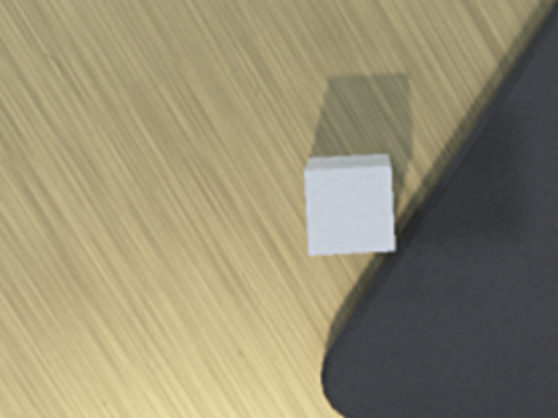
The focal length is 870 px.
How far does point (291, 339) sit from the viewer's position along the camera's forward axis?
201 mm

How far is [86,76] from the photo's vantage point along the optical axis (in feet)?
0.633

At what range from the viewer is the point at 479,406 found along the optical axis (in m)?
0.191

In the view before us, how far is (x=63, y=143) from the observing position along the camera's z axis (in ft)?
0.644

